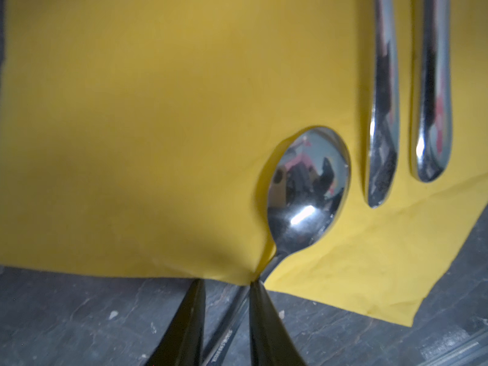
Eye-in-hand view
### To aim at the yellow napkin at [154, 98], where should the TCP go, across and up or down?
22 millimeters left / 80 millimeters up

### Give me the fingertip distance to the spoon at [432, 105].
112 millimeters

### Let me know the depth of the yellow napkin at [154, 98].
64 millimeters

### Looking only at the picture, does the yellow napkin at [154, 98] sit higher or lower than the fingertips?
higher

